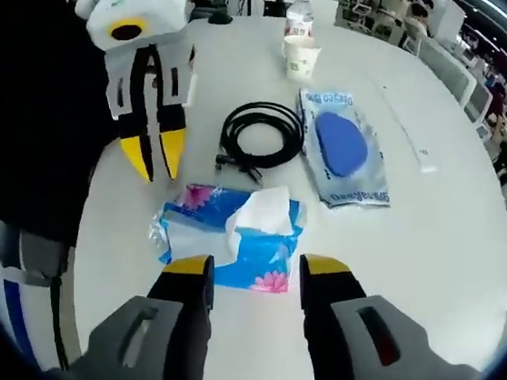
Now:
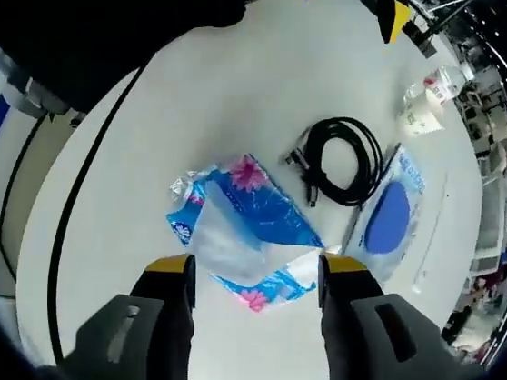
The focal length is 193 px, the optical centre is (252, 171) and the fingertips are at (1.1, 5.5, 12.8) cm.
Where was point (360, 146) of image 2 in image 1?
[268, 118]
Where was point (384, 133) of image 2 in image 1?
[282, 93]
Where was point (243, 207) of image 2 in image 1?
[208, 216]
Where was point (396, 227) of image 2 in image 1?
[352, 142]
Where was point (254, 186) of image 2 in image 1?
[205, 199]
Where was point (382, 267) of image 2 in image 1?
[371, 178]
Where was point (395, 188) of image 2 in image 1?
[324, 119]
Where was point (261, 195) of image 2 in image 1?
[212, 200]
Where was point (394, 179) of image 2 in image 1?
[318, 114]
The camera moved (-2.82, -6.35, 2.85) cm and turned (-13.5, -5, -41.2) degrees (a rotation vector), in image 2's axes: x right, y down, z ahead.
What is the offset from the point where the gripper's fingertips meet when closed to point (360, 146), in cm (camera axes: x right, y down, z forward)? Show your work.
In image 1: (268, 118)
Lens distortion: noticeable, but triangulation still works here
Without the rotation = (268, 118) rotated by (13.5, 5, 41.2) degrees = (337, 101)
Disparity in y = 101 − 146 = -45 px
Pixels from centre = 101 − 171 = -70 px
Depth = (focal length × move down − pixels from centre × move ahead) / disparity = (193 × (-6.35) − (-70) × 2.85) / (-45) = (-1225.55 − (-199.5)) / (-45) = -1026.05 / (-45) = 22.8 cm
Right of the camera ≈ 14.3 cm
Down from the camera ≈ -3.2 cm
From the fingertips = (right, down, depth) − fingertips = (14.3, -3.2, 22.8) − (1.1, 5.5, 12.8) = (13.2, -8.7, 10.0) cm
If I closed now, would that point be between the fingertips? no
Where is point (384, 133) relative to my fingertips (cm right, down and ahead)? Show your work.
In image 1: (282, 93)
Lens distortion: too large to triangulate
Depth by eye ≈ 25.8 cm
Right of the camera ≈ 21.6 cm
Down from the camera ≈ -6.2 cm
From the fingertips = (right, down, depth) − fingertips = (21.6, -6.2, 25.8) − (1.1, 5.5, 12.8) = (20.5, -11.7, 13.0) cm
If I closed now, would that point be between the fingertips? no
